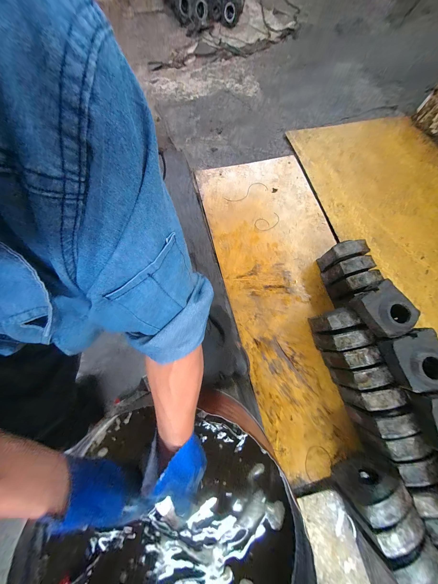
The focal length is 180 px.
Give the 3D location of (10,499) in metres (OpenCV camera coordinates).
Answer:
(-0.279, 0.279, 0.248)

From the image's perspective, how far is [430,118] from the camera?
1251mm

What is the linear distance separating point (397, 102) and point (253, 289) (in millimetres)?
1866

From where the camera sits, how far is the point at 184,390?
0.919ft

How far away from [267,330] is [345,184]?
1.111 meters

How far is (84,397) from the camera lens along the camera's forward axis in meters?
0.724

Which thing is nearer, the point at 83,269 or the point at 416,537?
the point at 83,269

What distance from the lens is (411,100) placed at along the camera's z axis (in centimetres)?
135.3

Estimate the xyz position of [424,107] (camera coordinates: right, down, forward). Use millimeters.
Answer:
(1388, -1246, 1251)

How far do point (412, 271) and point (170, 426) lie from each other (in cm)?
137.9

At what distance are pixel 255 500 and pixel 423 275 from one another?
131.0 cm

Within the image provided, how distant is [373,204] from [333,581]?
5.678ft

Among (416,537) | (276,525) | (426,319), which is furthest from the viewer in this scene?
(426,319)

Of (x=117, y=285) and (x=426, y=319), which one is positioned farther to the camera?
(x=426, y=319)

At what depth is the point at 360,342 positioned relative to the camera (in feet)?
2.350

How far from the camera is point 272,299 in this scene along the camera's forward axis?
37.09 inches

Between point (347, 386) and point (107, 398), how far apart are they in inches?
38.32

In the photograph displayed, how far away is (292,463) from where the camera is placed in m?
0.744

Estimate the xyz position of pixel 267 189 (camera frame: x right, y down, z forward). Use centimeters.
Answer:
(30.3, -63.3, 114.4)

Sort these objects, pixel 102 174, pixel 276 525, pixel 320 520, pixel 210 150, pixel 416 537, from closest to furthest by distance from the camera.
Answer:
pixel 102 174 → pixel 276 525 → pixel 416 537 → pixel 320 520 → pixel 210 150

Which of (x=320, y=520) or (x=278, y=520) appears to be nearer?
(x=278, y=520)

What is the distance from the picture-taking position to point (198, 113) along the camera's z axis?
1392 millimetres

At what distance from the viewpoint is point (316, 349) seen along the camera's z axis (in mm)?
873
